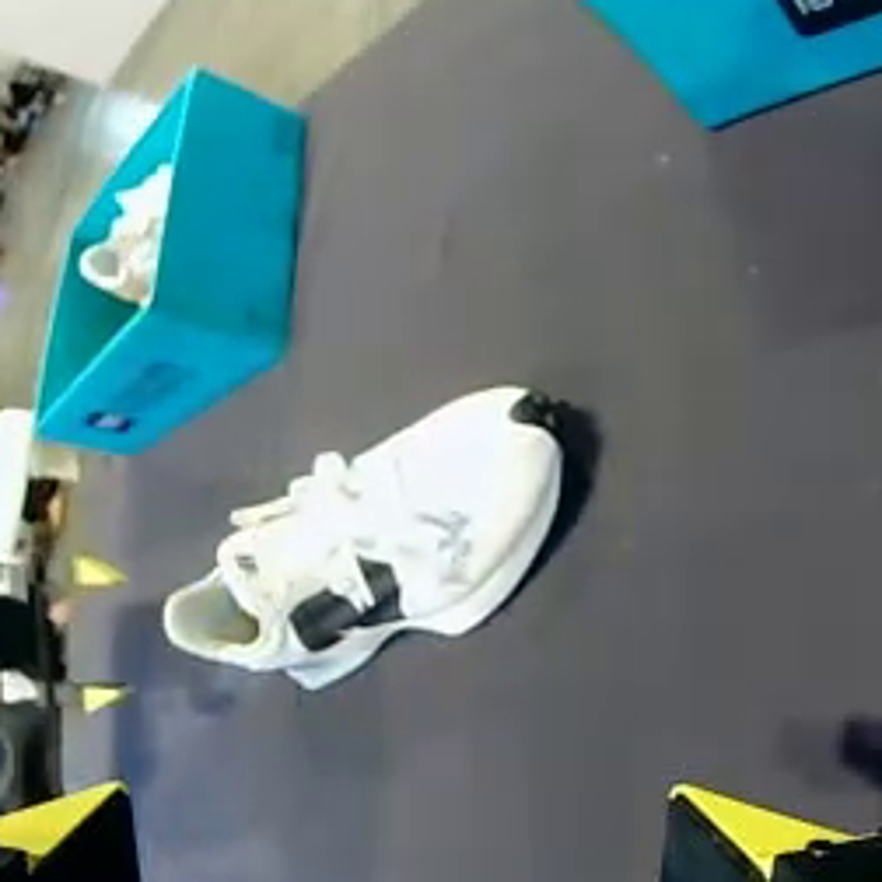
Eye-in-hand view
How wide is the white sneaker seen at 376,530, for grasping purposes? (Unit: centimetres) Somewhere near 11.2 centimetres.
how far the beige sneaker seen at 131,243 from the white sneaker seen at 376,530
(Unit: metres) Best guess: 0.570 metres.
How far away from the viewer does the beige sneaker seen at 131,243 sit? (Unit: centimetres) Maybe 74.9 centimetres.
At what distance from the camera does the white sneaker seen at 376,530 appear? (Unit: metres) Somewhere near 0.386 metres.
